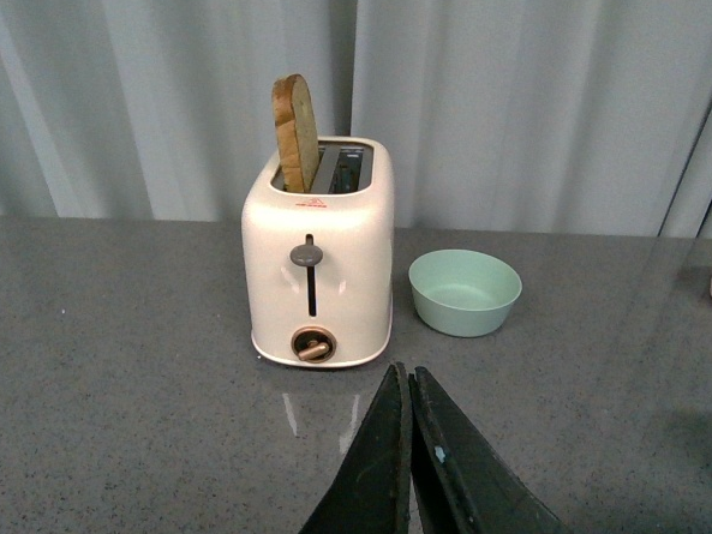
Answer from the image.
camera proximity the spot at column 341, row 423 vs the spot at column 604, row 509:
spot at column 604, row 509
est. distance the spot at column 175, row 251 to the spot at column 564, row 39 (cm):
57
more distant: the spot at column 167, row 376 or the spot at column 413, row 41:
spot at column 413, row 41
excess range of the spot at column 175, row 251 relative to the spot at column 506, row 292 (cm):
13
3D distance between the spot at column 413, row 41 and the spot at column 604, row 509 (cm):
53
